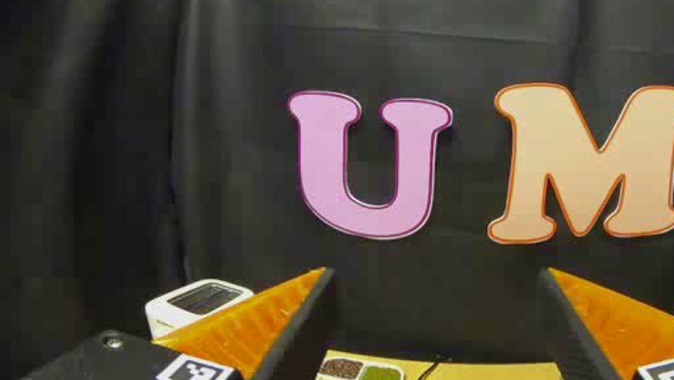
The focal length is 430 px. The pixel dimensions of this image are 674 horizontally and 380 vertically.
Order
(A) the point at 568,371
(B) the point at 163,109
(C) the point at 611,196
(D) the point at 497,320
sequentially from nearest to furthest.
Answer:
(A) the point at 568,371 < (C) the point at 611,196 < (D) the point at 497,320 < (B) the point at 163,109

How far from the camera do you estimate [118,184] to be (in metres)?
0.822

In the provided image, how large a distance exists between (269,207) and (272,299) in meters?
0.779

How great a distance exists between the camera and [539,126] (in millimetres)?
633

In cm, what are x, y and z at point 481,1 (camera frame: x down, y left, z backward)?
(-38.8, -25.9, -66.3)

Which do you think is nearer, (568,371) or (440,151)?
(568,371)

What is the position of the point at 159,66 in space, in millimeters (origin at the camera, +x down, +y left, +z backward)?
(-291, 429, -891)

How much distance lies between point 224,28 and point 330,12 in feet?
0.879

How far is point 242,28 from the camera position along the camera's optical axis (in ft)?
2.832

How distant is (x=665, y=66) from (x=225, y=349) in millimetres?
788

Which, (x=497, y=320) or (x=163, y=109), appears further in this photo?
(x=163, y=109)

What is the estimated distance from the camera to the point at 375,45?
29.74 inches

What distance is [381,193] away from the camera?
0.803m

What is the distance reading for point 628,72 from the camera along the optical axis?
569mm

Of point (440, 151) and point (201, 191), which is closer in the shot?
point (440, 151)

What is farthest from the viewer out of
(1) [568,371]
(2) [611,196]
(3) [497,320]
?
(3) [497,320]

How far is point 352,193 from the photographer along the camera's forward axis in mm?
824

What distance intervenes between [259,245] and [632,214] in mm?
765

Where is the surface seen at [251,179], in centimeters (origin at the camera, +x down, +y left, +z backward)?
(-1.9, 18.6, -91.0)

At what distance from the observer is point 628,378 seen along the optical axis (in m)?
0.074

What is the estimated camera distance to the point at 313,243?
899 mm

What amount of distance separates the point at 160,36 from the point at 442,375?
1.022 metres

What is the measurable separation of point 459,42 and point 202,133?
60.3cm
